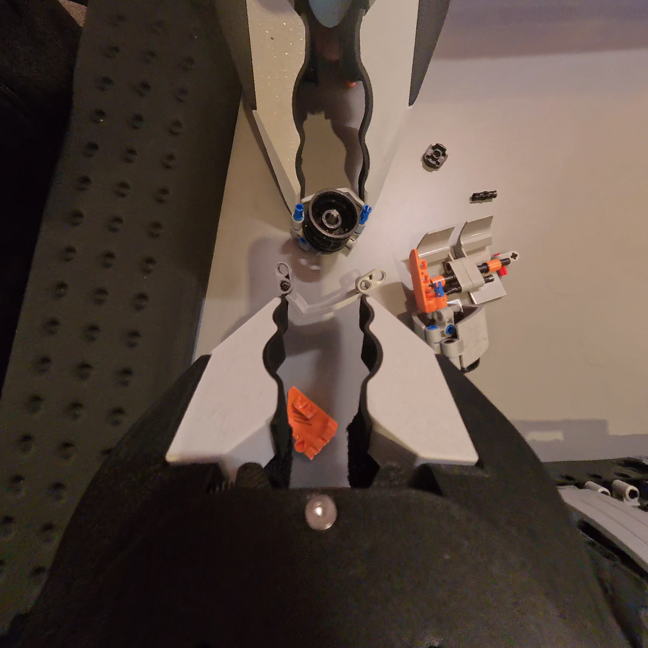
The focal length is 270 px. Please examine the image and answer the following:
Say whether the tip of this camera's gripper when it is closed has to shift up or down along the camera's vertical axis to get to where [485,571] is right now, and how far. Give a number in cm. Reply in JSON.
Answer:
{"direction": "down", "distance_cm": 5.4}

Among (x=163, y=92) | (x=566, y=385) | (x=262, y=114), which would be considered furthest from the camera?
(x=566, y=385)

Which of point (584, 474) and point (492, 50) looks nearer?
point (584, 474)

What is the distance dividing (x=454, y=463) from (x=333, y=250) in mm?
137

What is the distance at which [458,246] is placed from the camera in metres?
0.185

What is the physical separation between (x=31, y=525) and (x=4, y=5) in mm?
272

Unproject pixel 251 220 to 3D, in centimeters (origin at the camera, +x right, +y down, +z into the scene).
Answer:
(-4.9, -7.1, 18.6)

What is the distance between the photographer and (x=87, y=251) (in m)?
0.158

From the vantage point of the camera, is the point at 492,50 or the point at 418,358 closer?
the point at 418,358

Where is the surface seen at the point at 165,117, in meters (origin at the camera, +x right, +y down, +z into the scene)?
(-0.097, -0.127, 0.167)

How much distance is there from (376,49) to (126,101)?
151mm

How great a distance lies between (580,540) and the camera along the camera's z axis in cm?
5.0

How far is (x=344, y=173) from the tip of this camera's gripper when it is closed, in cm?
10.1

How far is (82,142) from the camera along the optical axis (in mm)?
163

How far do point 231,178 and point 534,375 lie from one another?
9.85 inches

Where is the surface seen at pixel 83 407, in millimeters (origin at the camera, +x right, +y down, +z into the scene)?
(-134, 46, 152)

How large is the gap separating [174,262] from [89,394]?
88 millimetres

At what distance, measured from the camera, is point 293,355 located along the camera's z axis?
0.594 feet

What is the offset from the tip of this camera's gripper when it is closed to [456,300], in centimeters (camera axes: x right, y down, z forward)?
(9.1, -0.1, 3.4)

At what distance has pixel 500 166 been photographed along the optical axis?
199mm

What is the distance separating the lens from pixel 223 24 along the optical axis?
11.7cm

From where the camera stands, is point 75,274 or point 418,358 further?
point 75,274

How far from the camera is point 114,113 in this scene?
0.165 m

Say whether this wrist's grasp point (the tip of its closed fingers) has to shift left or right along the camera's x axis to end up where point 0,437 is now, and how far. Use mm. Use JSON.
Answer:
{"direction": "left", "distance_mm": 178}

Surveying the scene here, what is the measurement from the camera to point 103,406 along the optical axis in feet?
0.499

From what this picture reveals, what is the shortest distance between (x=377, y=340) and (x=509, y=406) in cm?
14.6

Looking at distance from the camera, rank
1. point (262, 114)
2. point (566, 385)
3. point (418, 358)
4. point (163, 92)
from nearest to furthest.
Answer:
point (418, 358) < point (262, 114) < point (163, 92) < point (566, 385)
